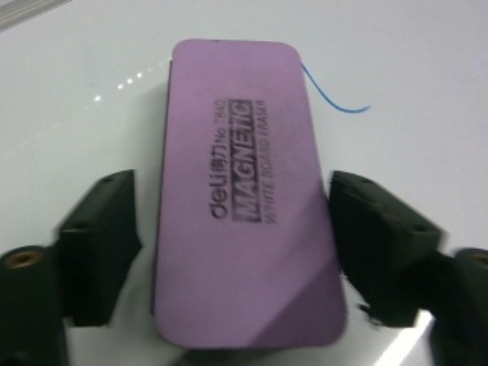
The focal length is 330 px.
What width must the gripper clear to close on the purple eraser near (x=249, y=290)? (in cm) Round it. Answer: My estimate is 4 cm.
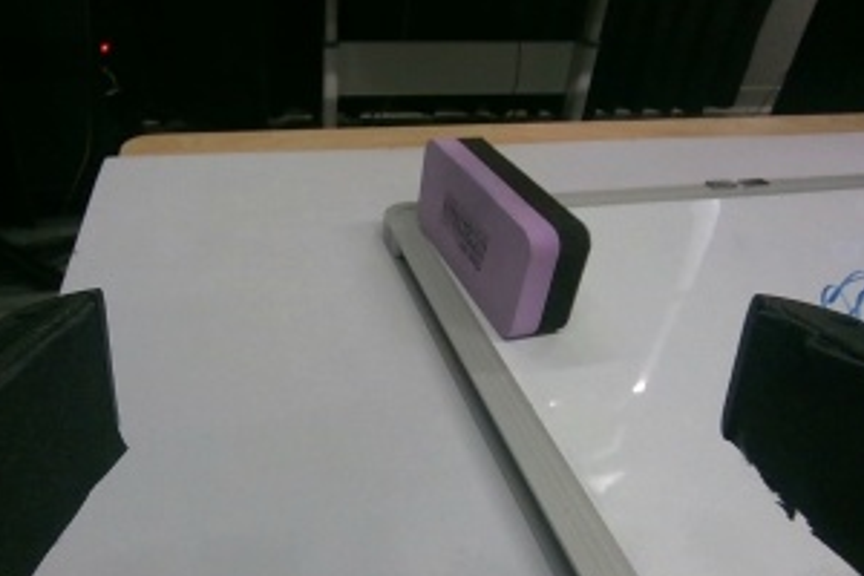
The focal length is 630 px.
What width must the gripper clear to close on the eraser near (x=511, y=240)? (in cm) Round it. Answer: My estimate is 5 cm.
